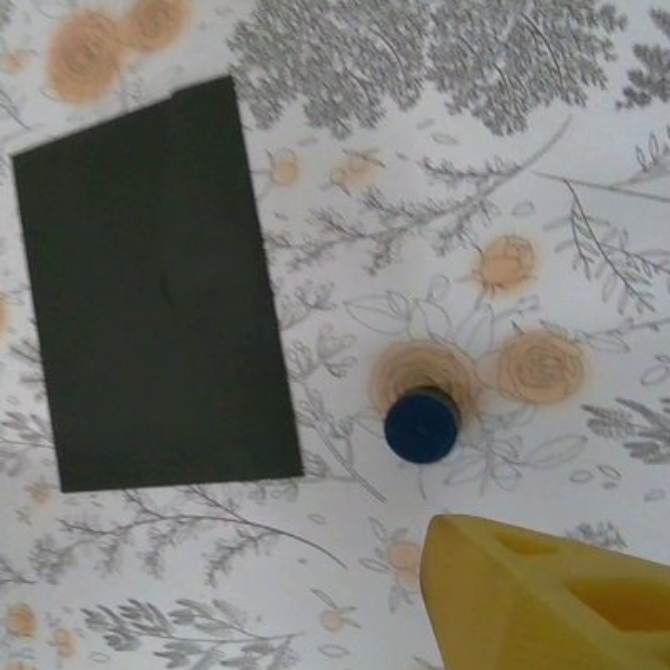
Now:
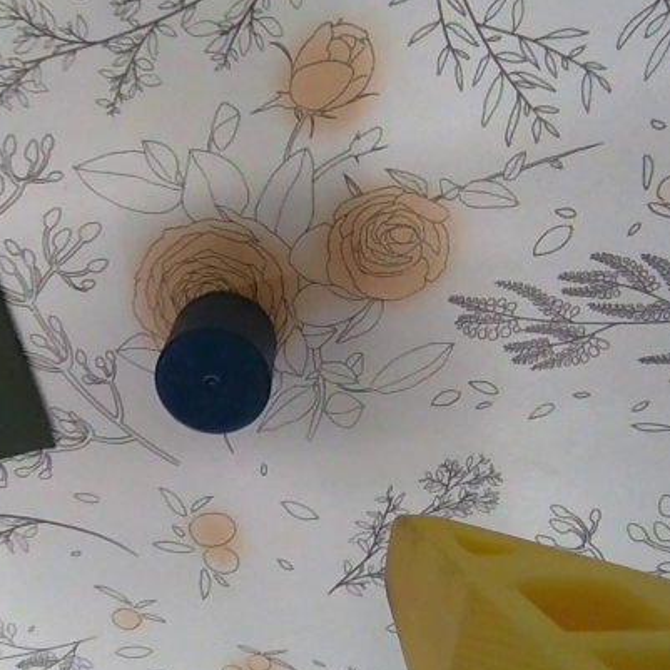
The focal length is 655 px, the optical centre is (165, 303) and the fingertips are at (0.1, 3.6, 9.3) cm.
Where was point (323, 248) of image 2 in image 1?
[496, 365]
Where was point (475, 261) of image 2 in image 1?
[600, 384]
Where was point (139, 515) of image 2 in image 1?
[352, 537]
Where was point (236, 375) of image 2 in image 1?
[437, 429]
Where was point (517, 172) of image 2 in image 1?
[627, 330]
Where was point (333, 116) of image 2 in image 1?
[506, 287]
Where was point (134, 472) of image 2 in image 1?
[353, 503]
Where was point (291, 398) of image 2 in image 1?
[469, 463]
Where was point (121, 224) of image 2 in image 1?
[367, 338]
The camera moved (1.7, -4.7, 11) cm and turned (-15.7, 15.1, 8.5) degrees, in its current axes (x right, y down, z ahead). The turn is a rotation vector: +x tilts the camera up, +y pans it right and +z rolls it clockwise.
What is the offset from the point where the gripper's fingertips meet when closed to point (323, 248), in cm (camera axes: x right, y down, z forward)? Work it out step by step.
In image 1: (496, 365)
Lens distortion: small
With the camera's turn undone = (496, 365) rotated by (15.7, -15.1, -8.5) degrees = (297, 152)
Parallax in y = 152 − 248 = -96 px
Pixels from centre = 152 − 303 = -151 px
Depth = (focal length × move down − pixels from centre × move ahead) / parallax = (655 × (-4.7) − (-151) × 11) / (-96) = (-3078.5 − (-1661)) / (-96) = -1417.5 / (-96) = 14.8 cm
Right of the camera = (x − centre x) × depth / focal length = (323 − 165) × 14.8 / 655 = 3.6 cm
Down from the camera = (y − centre y) × depth / focal length = (248 − 303) × 14.8 / 655 = -1.2 cm
From the fingertips = (right, down, depth) − fingertips = (3.6, -1.2, 14.8) − (0.1, 3.6, 9.3) = (3.5, -4.8, 5.5) cm
Between the fingers? no
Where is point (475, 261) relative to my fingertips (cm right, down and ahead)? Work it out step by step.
In image 1: (600, 384)
Lens distortion: small
With the camera's turn undone = (600, 384) rotated by (15.7, -15.1, -8.5) degrees = (382, 158)
Parallax in y = 158 − 261 = -103 px
Pixels from centre = 158 − 303 = -145 px
Depth = (focal length × move down − pixels from centre × move ahead) / parallax = (655 × (-4.7) − (-145) × 11) / (-103) = (-3078.5 − (-1595)) / (-103) = -1483.5 / (-103) = 14.4 cm
Right of the camera = (x − centre x) × depth / focal length = (475 − 165) × 14.4 / 655 = 6.8 cm
Down from the camera = (y − centre y) × depth / focal length = (261 − 303) × 14.4 / 655 = -0.9 cm
From the fingertips = (right, down, depth) − fingertips = (6.8, -0.9, 14.4) − (0.1, 3.6, 9.3) = (6.7, -4.5, 5.1) cm
Between the fingers? no
